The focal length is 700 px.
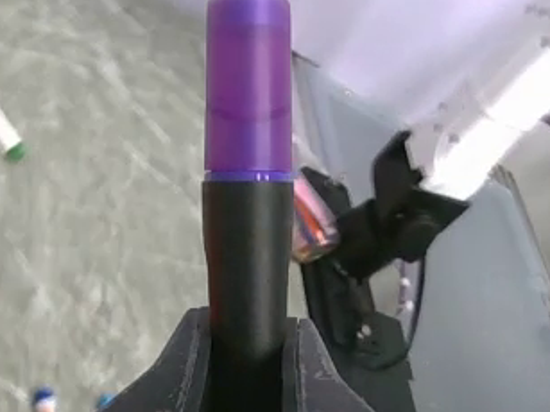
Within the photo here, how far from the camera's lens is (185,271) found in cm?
54.1

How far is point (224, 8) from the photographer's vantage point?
0.399ft

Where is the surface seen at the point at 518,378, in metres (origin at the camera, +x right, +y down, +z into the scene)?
(0.294, 0.208, 0.827)

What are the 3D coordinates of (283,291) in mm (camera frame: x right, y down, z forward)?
(2, 15, 125)

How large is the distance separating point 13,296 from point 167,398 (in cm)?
36.6

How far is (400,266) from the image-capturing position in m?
0.685

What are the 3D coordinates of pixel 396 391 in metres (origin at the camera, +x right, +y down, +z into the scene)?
(0.113, 0.173, 0.642)

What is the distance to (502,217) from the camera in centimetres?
106.1

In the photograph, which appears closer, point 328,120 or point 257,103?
point 257,103

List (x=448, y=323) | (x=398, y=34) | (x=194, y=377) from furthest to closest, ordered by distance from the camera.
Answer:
(x=398, y=34) → (x=448, y=323) → (x=194, y=377)

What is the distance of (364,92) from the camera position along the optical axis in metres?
0.932

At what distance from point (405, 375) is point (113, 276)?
314 mm

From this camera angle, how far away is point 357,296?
0.651m

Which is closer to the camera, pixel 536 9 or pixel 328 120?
pixel 536 9

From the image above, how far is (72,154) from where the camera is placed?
20.71 inches

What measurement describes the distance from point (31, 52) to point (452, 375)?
1.676 ft

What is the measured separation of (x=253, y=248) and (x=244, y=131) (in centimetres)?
2.0

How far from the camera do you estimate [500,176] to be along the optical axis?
3.792 ft

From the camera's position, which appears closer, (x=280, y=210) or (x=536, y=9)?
(x=280, y=210)

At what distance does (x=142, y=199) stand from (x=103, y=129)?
6.5cm

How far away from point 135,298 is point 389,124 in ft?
1.783

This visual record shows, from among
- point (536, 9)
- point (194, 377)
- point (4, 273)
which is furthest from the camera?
point (536, 9)

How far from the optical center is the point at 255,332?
0.392 ft
